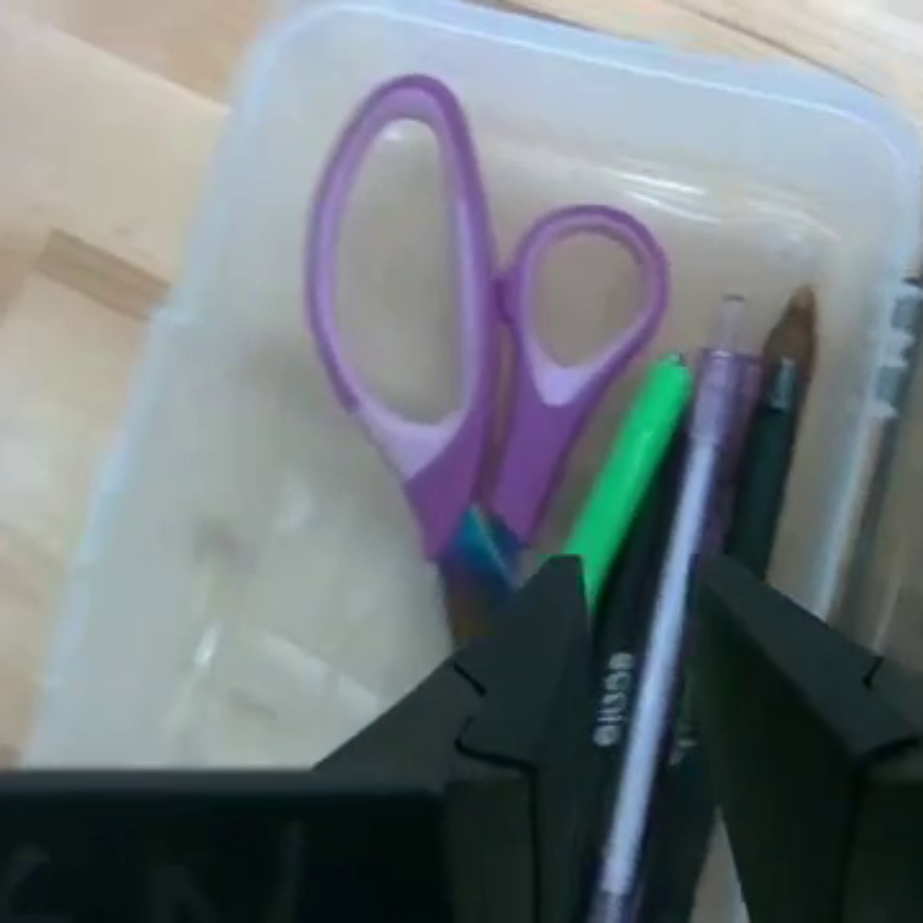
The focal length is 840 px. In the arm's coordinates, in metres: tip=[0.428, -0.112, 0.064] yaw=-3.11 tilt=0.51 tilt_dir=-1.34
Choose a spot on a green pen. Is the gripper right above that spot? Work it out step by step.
Green pen: at (629, 488)
Going straight down, the gripper lands at: (652, 592)
Offset right in the picture ≈ -0.004 m
Offset up in the picture ≈ 0.021 m
Picture right, in the arm's axes = (cos(yaw), sin(yaw)) = (cos(-3.11), sin(-3.11)) = (-1.000, -0.032)
Picture up, in the arm's axes = (-sin(yaw), cos(yaw)) = (0.032, -1.000)
Move = offset right × picture right + offset up × picture up = -0.004 × (-1.000, -0.032) + 0.021 × (0.032, -1.000) = (0.005, -0.021) m
New position = tip + move = (0.428, -0.112) + (0.005, -0.021) = (0.433, -0.133) m
Distance to move = √(0.005² + (-0.021)²) = 0.022 m
Lined up (within 0.02 m)? 0.022 ≥ 0.02, so no
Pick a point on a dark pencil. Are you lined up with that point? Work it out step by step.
Dark pencil: at (775, 424)
Going straight down, the gripper lands at: (652, 592)
Offset right in the picture ≈ 0.026 m
Offset up in the picture ≈ 0.035 m
Picture right, in the arm's axes = (cos(yaw), sin(yaw)) = (cos(-3.11), sin(-3.11)) = (-1.000, -0.032)
Picture up, in the arm's axes = (-sin(yaw), cos(yaw)) = (0.032, -1.000)
Move = offset right × picture right + offset up × picture up = 0.026 × (-1.000, -0.032) + 0.035 × (0.032, -1.000) = (-0.025, -0.036) m
New position = tip + move = (0.428, -0.112) + (-0.025, -0.036) = (0.403, -0.148) m
Distance to move = √((-0.025)² + (-0.036)²) = 0.044 m
Lined up (within 0.02 m)? 0.044 ≥ 0.02, so no
